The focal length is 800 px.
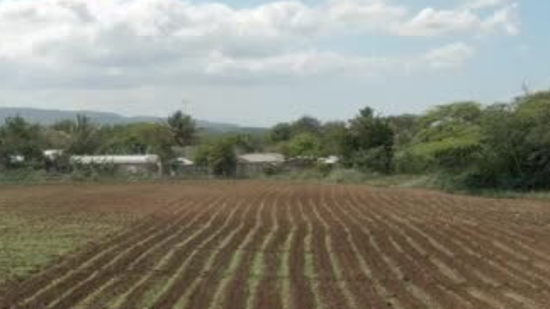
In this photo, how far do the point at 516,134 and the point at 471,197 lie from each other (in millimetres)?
5113

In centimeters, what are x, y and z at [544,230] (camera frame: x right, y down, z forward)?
(998, 286, 3102)

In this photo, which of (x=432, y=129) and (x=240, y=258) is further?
(x=432, y=129)

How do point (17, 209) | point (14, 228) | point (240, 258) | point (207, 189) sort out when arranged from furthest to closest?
point (207, 189) → point (17, 209) → point (14, 228) → point (240, 258)

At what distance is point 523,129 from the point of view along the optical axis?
51345mm

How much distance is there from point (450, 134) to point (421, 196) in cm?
1315

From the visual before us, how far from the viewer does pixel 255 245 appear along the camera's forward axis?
25.9 meters

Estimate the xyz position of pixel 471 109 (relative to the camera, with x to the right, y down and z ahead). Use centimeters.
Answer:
(1530, -348, 6515)

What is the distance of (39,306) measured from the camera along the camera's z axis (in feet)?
53.1

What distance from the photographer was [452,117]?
66.1 m

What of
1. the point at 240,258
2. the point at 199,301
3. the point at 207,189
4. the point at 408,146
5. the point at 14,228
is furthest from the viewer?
the point at 408,146

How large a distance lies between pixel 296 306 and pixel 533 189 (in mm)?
38688

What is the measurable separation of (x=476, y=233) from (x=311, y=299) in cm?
1391

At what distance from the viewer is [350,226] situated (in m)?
31.7

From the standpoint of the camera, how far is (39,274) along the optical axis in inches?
788

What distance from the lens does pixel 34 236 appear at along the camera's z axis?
1101 inches

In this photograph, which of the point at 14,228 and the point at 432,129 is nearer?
the point at 14,228

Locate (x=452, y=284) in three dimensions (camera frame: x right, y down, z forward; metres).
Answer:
(4.15, 3.08, 19.27)

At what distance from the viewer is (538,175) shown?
51983 mm

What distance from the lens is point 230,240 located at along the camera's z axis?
89.1 ft

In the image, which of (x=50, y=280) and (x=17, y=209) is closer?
(x=50, y=280)

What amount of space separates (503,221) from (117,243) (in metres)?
16.6

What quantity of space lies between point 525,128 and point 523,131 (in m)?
0.23
